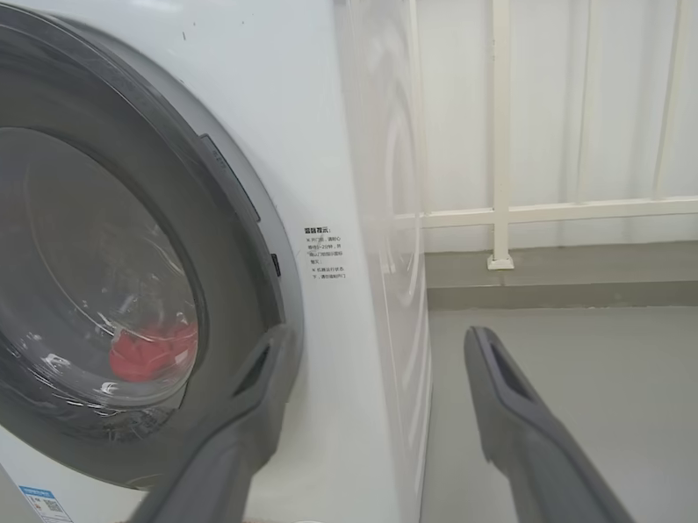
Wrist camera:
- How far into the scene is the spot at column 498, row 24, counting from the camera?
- approximately 90.4cm
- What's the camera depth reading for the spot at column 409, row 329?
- approximately 53.6cm
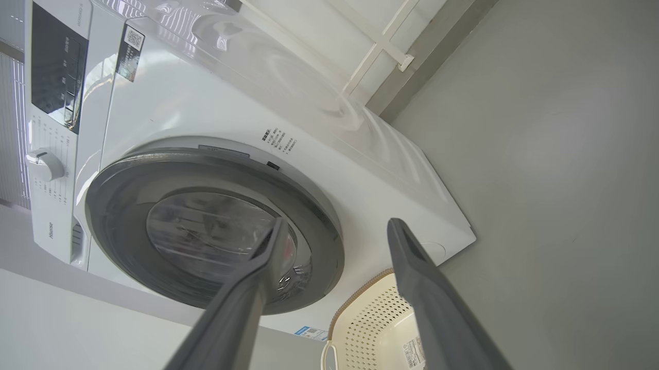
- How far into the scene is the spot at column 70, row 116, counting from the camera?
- approximately 36.1cm
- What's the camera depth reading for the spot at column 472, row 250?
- approximately 53.6cm
